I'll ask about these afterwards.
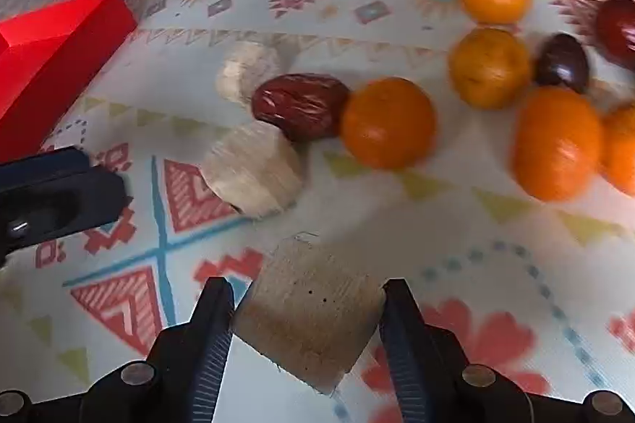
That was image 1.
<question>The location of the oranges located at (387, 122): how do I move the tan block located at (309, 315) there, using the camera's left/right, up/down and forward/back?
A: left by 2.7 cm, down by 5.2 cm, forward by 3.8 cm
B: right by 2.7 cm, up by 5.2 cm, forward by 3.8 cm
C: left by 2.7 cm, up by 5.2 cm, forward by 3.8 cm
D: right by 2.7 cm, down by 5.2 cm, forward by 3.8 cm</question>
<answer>B</answer>
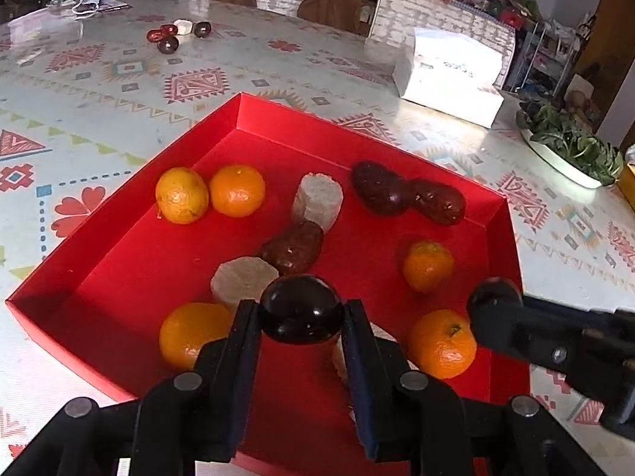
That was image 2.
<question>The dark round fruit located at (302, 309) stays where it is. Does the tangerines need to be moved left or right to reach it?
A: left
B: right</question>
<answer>A</answer>
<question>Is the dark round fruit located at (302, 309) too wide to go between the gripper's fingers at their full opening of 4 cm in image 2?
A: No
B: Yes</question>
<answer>A</answer>
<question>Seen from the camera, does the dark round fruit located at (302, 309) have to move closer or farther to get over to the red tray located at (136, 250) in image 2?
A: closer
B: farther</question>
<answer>B</answer>
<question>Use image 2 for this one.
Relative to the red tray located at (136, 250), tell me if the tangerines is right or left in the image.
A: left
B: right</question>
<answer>B</answer>
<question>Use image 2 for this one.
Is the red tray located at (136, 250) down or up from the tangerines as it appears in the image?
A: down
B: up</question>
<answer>B</answer>
